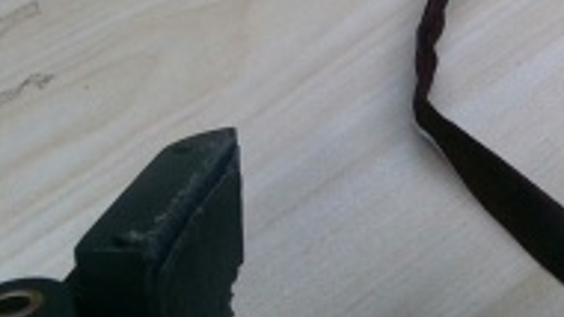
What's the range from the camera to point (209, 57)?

It's about 18.1 cm away.

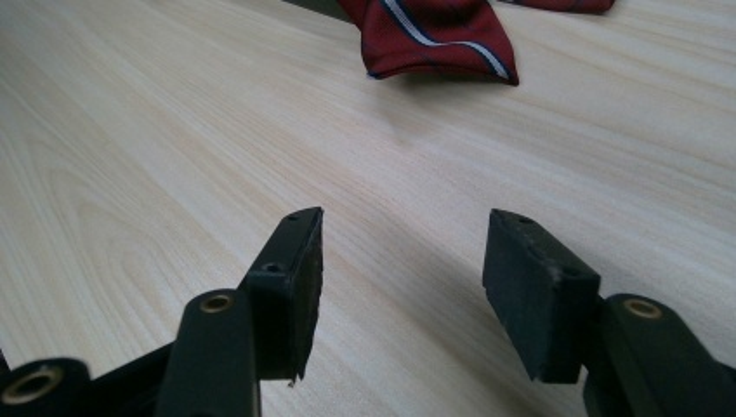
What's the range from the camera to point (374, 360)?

It's about 12.7 cm away.

